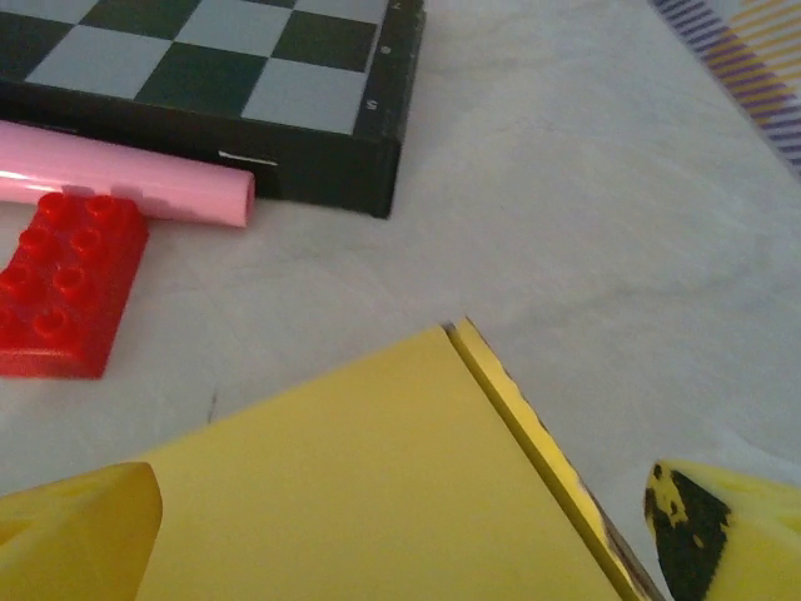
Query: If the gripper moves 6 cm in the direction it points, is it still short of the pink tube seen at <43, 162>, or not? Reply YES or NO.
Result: YES
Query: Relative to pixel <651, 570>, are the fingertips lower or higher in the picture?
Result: higher
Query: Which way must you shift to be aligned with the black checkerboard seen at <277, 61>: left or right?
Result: left
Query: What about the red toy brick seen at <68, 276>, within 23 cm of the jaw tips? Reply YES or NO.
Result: YES
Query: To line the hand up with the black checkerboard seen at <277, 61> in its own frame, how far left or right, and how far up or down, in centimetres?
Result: left by 5.0 cm, up by 7.2 cm
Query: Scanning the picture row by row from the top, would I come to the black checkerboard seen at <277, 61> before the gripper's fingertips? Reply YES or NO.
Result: YES
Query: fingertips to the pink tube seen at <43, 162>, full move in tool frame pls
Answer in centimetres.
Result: left by 12.8 cm, up by 4.0 cm, forward by 11.1 cm
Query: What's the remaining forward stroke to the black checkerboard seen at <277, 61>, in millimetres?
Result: 154 mm
